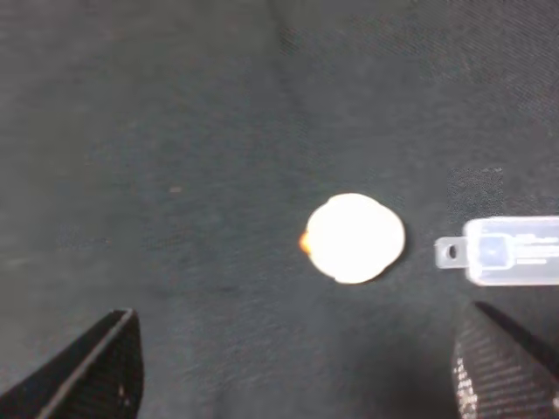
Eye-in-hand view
lens-to-surface at <396, 388> distance: 296 mm.
lens-to-surface at <402, 312> distance: 297 mm.
lens-to-surface at <439, 111> distance: 301 mm.
lens-to-surface at <38, 88> distance: 310 mm.
lens-to-surface at <239, 179> distance: 304 mm.
lens-to-surface at <495, 110> distance: 300 mm.
the surface at <408, 161> distance from viewpoint: 300 mm.
